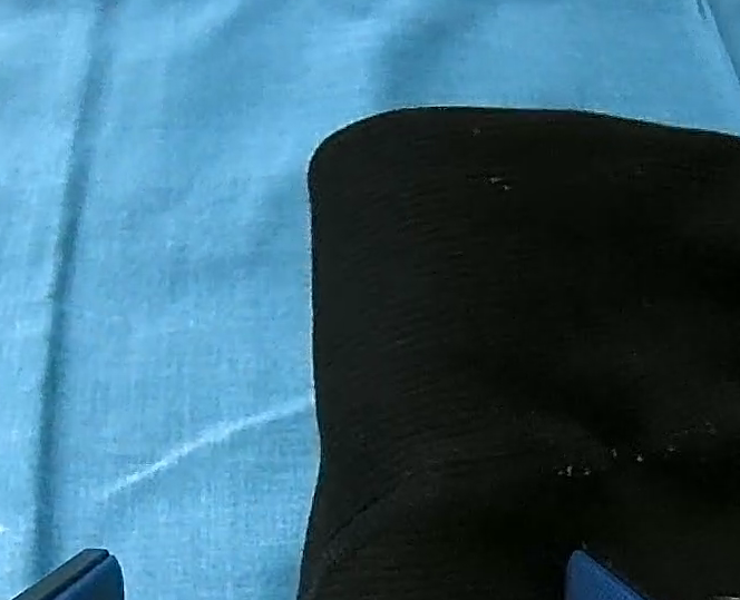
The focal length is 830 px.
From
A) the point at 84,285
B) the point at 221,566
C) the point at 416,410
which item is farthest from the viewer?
the point at 84,285

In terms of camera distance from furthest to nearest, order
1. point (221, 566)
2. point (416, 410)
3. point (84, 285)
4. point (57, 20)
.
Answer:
point (57, 20), point (84, 285), point (221, 566), point (416, 410)

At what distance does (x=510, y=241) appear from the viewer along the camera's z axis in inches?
6.77

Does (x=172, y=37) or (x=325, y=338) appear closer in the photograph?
(x=325, y=338)

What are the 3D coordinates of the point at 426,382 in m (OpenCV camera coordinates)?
(0.011, 0.016, 0.158)

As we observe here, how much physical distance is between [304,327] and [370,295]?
1.96 inches

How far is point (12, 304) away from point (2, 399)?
2.7 centimetres

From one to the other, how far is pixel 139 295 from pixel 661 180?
133 millimetres

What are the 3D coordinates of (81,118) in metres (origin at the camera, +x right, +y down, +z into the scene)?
(-0.085, -0.055, 0.233)

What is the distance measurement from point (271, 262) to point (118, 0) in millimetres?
112

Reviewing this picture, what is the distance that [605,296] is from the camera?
172 millimetres

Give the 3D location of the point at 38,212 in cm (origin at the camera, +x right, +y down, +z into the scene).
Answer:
(-9.2, -2.5, 21.7)

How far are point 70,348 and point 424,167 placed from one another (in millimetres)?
100

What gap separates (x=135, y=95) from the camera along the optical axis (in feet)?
0.788

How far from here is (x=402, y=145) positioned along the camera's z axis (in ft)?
0.588

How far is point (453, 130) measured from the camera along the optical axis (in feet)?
0.588

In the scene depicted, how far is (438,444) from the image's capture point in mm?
151

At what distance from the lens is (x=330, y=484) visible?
0.158m

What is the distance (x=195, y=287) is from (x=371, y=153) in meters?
0.065

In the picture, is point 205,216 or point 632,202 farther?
point 205,216

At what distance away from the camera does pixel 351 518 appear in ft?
0.495

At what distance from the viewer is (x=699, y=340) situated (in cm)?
17.3

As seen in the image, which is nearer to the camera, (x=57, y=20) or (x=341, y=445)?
(x=341, y=445)
